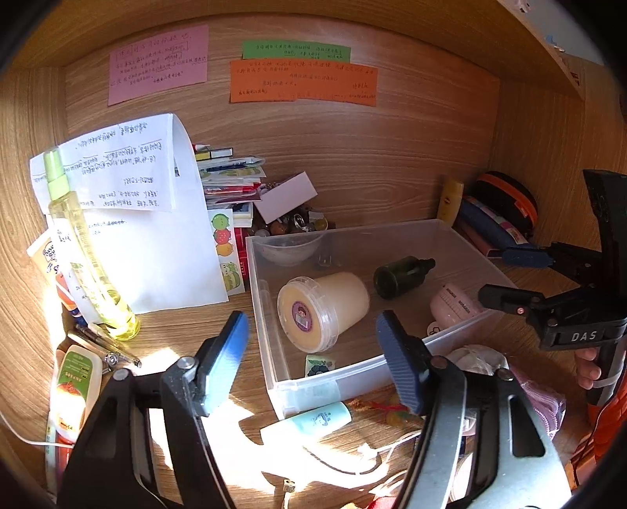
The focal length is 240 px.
### Toward the dark green spray bottle in the image: is the small green patterned box at column 318, row 364 moved up or down?
Up

### Versus the small green patterned box at column 318, row 364, is the pink round jar at column 451, row 304 further right or further left in the image?
Right

### in this photo, which way does the cream jar at column 325, row 309 have to slide to end up at the pink round jar at column 451, row 304: right or left?
Right

### If the mint tube at column 310, row 421 had to go to where the dark green spray bottle at column 400, row 276 is, what would the move be in the camera's left/right, up/down and forward/back directions? [cm]
Right 10.1 centimetres; up 10.3 centimetres; forward 10.9 centimetres

### With the cream jar at column 325, row 309 as the fixed target, is the mint tube moved down or up in the image?
Up

